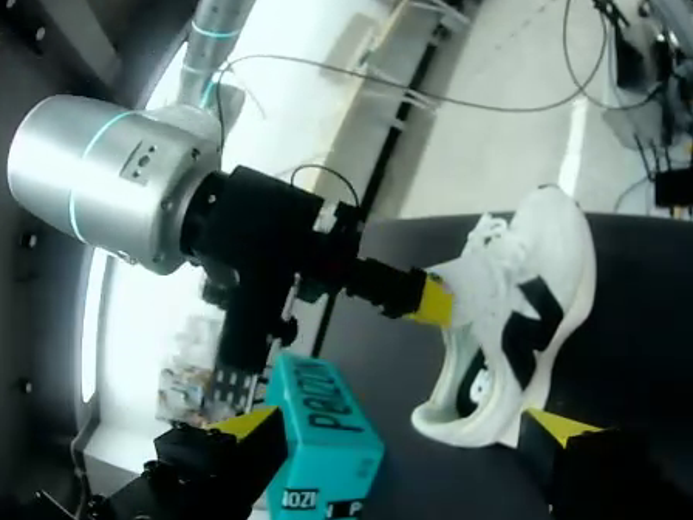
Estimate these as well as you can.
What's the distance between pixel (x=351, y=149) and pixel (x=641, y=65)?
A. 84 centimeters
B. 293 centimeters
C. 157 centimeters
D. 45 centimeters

B

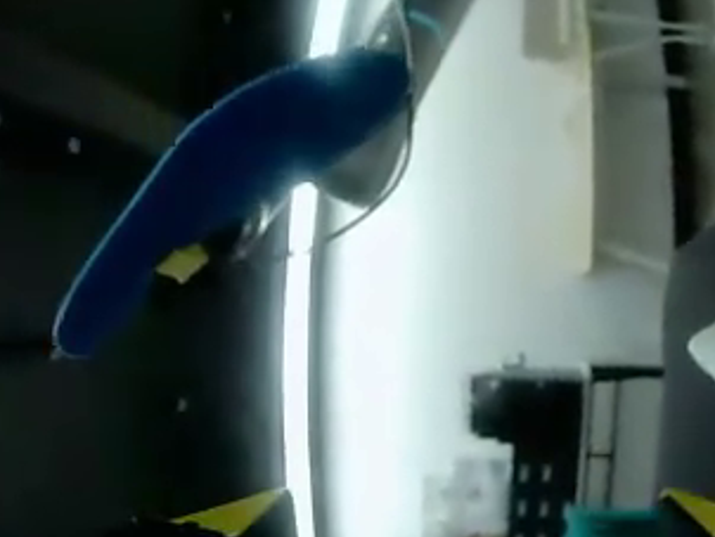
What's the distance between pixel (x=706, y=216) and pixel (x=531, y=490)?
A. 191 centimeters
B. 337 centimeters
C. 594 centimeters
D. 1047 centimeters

A

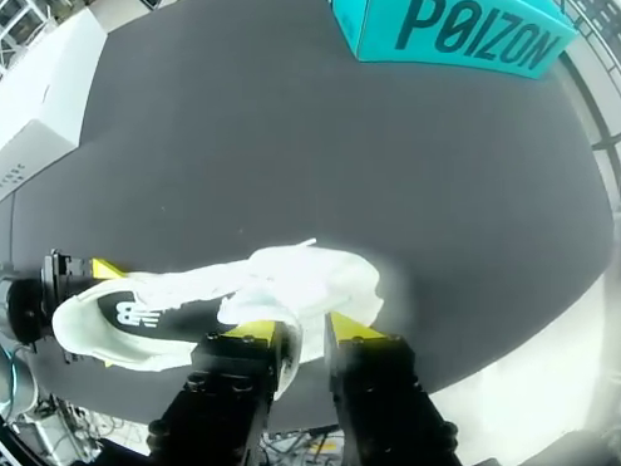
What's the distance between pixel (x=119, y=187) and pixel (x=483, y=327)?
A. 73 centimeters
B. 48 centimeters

B

